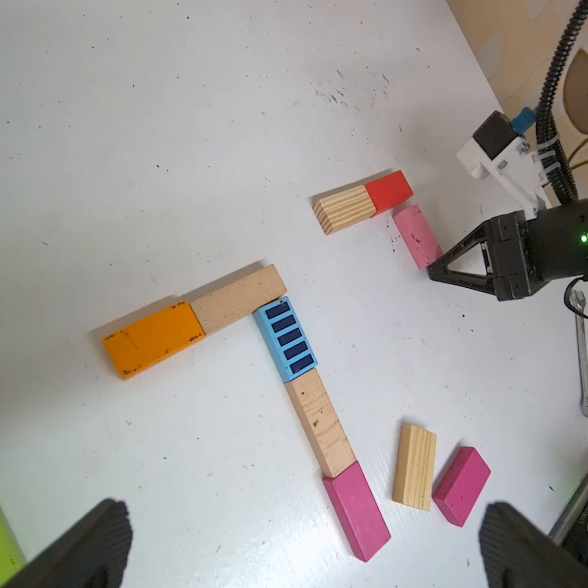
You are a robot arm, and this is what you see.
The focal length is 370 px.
Fingertips: closer than 60 cm to the plain wood block located at (416,462)? (Y/N)
=> Y.
Along the approach direction, how far is the red block located at (391,189) past the fingertips, in cm? Answer in a sentence.
=> Depth-wise, along the approach, the red block located at (391,189) lies in front of the fingers by 33.0 cm.
How far is the magenta block located at (467,476) beyond where the jaws currently end, along the gripper axis, in cm? Answer in a sentence.
=> The approach-axis offset between the TCP and the magenta block located at (467,476) is 16.6 cm.
Should the hand be moved left or right to match up with the magenta block located at (467,476)? Answer in a sentence.
=> In this image, the magenta block located at (467,476) sits on the gripper's right.
